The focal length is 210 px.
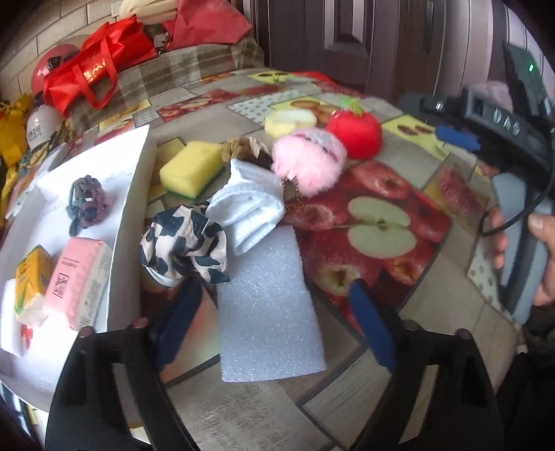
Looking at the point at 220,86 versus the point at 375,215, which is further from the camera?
the point at 220,86

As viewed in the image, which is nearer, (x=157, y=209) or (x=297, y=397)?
(x=297, y=397)

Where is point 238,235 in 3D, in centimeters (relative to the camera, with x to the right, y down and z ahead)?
(-2.1, 0.5, 12.1)

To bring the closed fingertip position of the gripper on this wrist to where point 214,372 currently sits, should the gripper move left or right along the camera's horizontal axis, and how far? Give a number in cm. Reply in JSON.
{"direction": "left", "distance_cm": 3.3}

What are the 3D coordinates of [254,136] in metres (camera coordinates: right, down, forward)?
(-0.026, -0.113, 0.252)

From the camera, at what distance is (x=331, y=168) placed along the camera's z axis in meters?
0.15

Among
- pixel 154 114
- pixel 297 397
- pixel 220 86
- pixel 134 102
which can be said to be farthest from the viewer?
pixel 134 102

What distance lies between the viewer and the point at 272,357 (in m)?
0.09

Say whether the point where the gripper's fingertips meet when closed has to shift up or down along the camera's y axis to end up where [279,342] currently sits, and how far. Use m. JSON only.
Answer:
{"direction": "down", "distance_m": 0.021}

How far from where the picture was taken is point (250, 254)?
0.13m

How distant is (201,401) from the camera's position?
0.274ft

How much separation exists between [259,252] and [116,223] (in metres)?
0.14

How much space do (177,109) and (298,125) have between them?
27.7cm

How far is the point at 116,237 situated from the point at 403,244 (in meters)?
0.20

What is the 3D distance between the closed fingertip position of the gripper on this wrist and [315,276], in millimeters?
27

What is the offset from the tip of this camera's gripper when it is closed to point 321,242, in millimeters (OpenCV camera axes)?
(33, -24, 19)

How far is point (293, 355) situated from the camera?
0.287ft

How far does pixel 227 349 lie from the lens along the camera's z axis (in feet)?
0.30

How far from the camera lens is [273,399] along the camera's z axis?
0.286ft

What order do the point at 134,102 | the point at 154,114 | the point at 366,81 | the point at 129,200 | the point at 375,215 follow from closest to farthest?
the point at 129,200
the point at 375,215
the point at 154,114
the point at 134,102
the point at 366,81

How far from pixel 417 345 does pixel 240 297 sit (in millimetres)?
88

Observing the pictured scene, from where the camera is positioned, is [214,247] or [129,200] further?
[129,200]

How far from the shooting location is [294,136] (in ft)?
0.54

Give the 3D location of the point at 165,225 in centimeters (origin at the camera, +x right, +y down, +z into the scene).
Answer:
(-5.7, -0.1, 10.1)

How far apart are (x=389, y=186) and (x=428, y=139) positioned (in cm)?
18.5

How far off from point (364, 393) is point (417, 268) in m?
0.10

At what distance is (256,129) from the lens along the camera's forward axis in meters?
0.27
